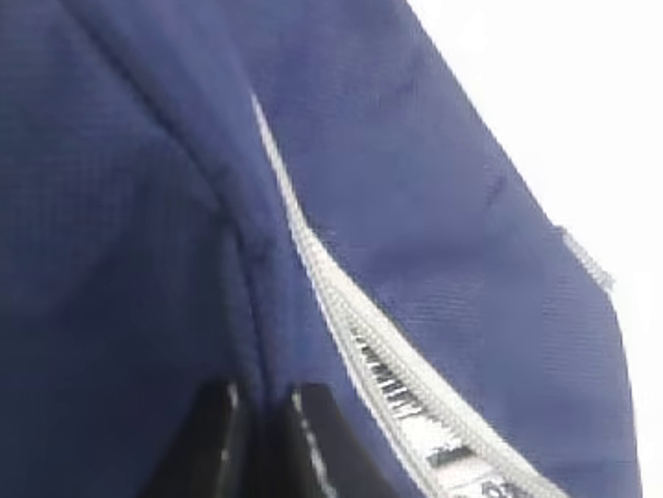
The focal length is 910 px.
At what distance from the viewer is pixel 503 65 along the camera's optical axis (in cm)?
55.6

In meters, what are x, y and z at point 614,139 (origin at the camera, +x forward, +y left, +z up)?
(0.611, -0.183, 0.072)

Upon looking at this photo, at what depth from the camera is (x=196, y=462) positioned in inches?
3.70

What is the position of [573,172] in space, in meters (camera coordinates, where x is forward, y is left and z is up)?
(0.567, -0.146, 0.047)

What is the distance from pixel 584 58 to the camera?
0.623 meters

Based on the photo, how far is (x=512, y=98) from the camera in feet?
1.807

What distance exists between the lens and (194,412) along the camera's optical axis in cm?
10.6

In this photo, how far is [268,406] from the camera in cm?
10.5

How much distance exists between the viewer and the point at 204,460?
0.094 meters

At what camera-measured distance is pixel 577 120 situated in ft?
1.938

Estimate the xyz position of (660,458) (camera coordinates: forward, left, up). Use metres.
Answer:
(0.522, -0.177, -0.113)

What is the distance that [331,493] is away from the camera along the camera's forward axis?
9.0 cm
